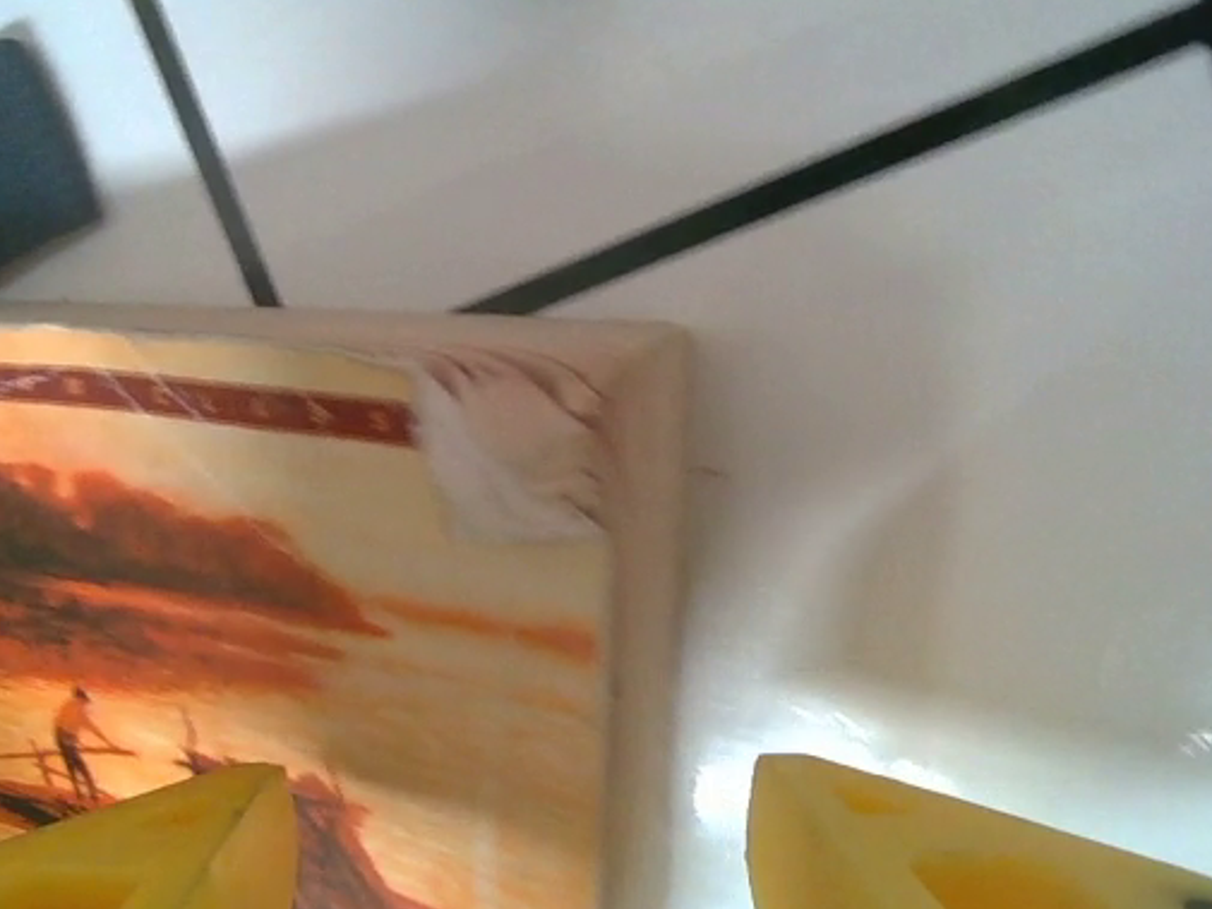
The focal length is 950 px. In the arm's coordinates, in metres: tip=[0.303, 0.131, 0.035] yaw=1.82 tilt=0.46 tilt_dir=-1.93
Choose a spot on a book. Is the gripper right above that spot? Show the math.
Book: pixel (358, 550)
Where the gripper would land: (520, 806)
Error right in the picture ≈ -0.015 m
Error up in the picture ≈ 0.026 m
Picture right, in the arm's axes = (cos(yaw), sin(yaw)) = (cos(1.82), sin(1.82)) = (-0.247, 0.969)
Picture up, in the arm's axes = (-sin(yaw), cos(yaw)) = (-0.969, -0.247)
Move = error right · picture right + error up · picture up = -0.015 · (-0.247, 0.969) + 0.026 · (-0.969, -0.247) = (-0.021, -0.021) m
New position = tip + move = (0.303, 0.131) + (-0.021, -0.021) = (0.282, 0.110) m
Length of the move = √((-0.021)² + (-0.021)²) = 0.030 m
Lined up (within 0.02 m)? 0.030 ≥ 0.02, so no
